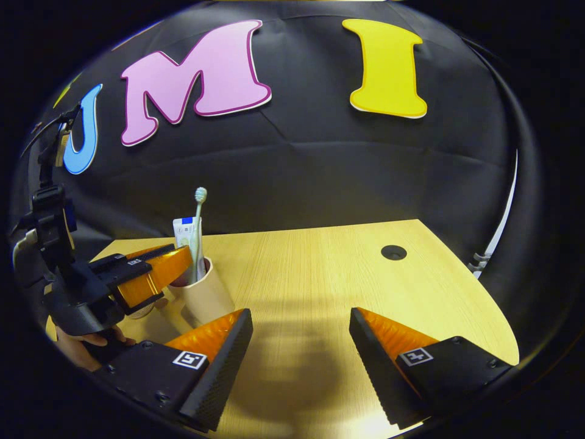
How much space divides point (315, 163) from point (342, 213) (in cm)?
15.7

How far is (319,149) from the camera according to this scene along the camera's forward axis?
0.366 metres

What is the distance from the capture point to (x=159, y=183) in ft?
1.302

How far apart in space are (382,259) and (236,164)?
14.40 inches

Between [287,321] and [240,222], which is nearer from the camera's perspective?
[287,321]

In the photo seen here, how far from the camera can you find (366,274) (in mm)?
311

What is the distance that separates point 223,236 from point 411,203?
51.2 cm

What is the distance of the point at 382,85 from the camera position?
0.863ft

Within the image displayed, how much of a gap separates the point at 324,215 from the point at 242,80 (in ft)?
1.281

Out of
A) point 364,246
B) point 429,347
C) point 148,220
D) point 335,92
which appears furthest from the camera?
point 148,220

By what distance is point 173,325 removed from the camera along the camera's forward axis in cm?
23.0

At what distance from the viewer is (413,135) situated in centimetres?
32.5

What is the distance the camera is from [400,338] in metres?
0.079

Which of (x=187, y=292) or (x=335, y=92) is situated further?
(x=335, y=92)

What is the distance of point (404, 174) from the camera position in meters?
0.389

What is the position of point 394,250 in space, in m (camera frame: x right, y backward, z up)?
(0.211, -0.360, -0.073)

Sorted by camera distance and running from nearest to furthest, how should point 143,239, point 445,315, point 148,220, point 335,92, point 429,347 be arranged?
point 429,347, point 445,315, point 335,92, point 148,220, point 143,239

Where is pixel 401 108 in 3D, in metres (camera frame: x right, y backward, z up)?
(0.217, -0.289, 0.258)

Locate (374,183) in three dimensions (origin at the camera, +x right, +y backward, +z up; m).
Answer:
(0.185, -0.409, 0.094)

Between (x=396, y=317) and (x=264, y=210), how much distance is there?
37.6 cm

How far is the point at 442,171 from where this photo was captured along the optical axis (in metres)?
0.366

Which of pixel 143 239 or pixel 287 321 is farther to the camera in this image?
pixel 143 239

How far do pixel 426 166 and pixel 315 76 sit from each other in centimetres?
33.1
